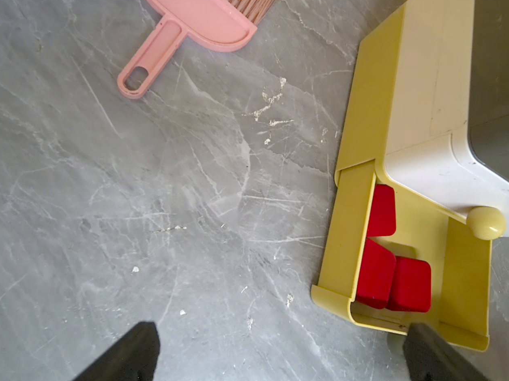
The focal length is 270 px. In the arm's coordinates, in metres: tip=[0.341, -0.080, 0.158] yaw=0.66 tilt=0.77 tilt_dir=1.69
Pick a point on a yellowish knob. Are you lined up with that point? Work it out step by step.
Yellowish knob: pixel (487, 223)
Where the gripper would land if it went straight down: (196, 277)
Offset right in the picture ≈ 0.224 m
Offset up in the picture ≈ 0.043 m
Picture right, in the arm's axes = (cos(yaw), sin(yaw)) = (cos(0.66), sin(0.66)) = (0.790, 0.613)
Picture up, in the arm's axes = (-sin(yaw), cos(yaw)) = (-0.613, 0.790)
Move = offset right · picture right + offset up · picture up = 0.224 · (0.790, 0.613) + 0.043 · (-0.613, 0.790) = (0.151, 0.171) m
Goal = tip + move = (0.341, -0.080) + (0.151, 0.171) = (0.492, 0.091) m
Length of the move = √(0.151² + 0.171²) = 0.228 m
Lined up (within 0.02 m)? 0.228 ≥ 0.02, so no
